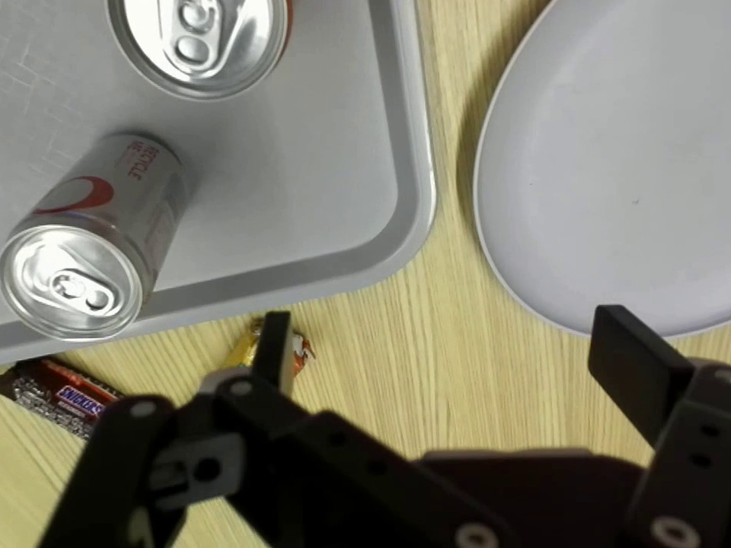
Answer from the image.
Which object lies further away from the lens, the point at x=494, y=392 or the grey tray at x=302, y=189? The point at x=494, y=392, by depth.
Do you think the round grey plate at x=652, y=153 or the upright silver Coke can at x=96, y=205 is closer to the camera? The upright silver Coke can is the nearer one.
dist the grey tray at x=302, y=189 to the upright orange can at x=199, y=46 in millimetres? It's about 142 mm.
